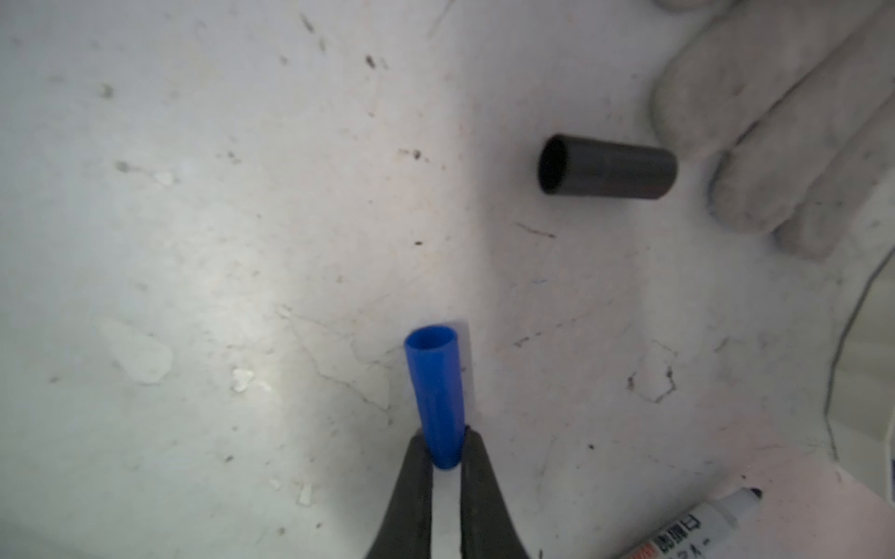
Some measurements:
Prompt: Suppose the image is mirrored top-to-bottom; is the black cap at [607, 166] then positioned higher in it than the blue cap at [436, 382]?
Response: No

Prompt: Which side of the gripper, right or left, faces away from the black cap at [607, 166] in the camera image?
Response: Left

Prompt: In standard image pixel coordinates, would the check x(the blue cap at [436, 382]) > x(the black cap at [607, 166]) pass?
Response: No

